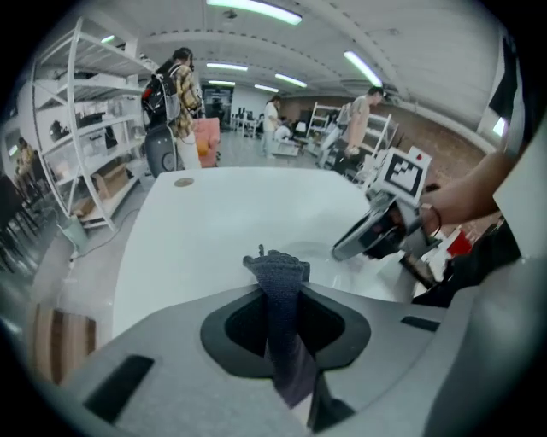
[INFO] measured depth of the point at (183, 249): 18.2 cm
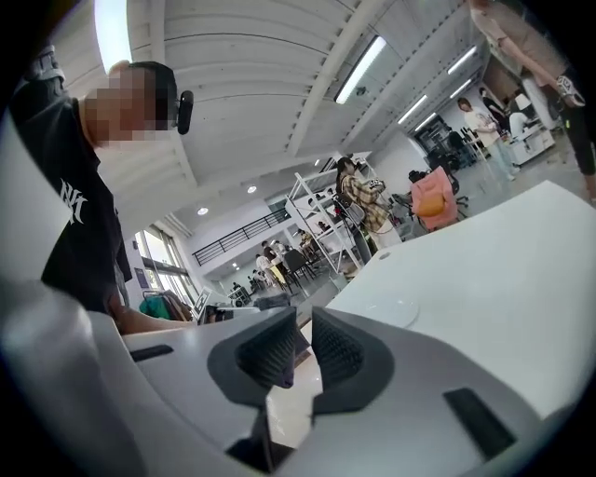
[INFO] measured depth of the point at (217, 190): 213.2 cm
